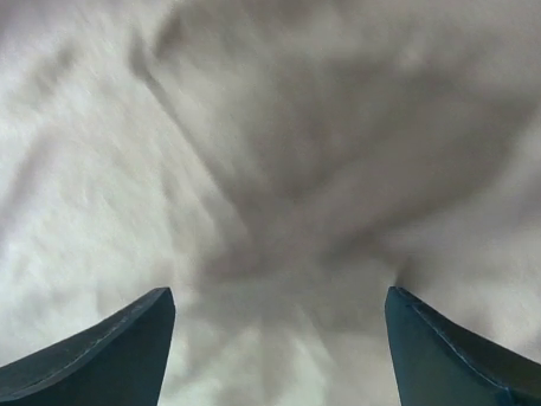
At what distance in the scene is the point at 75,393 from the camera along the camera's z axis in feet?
0.273

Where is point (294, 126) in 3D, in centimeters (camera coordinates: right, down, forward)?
(0.7, -2.1, 12.8)

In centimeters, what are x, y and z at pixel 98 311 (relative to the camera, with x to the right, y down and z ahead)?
(-7.1, 4.5, 19.4)

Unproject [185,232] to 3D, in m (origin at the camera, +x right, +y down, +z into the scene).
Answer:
(-0.029, 0.010, 0.158)

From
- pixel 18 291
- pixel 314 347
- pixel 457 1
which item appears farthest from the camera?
pixel 18 291

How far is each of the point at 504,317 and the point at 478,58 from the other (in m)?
0.085

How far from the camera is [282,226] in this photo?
147mm

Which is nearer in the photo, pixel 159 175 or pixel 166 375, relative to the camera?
pixel 159 175

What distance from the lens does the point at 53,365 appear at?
0.284 feet

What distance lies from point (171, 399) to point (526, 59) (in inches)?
7.93

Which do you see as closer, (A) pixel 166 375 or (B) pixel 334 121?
(B) pixel 334 121

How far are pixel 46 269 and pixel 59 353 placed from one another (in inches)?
4.14

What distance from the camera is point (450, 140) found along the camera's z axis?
0.391ft

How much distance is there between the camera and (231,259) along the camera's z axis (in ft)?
0.526

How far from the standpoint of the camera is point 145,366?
0.393 feet

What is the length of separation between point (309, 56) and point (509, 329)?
109mm

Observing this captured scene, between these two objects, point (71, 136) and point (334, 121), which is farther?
point (71, 136)

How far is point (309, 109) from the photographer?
124 millimetres

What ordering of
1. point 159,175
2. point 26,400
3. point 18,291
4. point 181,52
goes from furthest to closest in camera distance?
point 18,291
point 159,175
point 181,52
point 26,400

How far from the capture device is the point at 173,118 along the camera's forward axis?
136mm

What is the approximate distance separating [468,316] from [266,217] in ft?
0.244

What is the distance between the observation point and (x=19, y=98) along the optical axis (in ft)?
0.476

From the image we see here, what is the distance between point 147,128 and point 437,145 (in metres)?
0.082
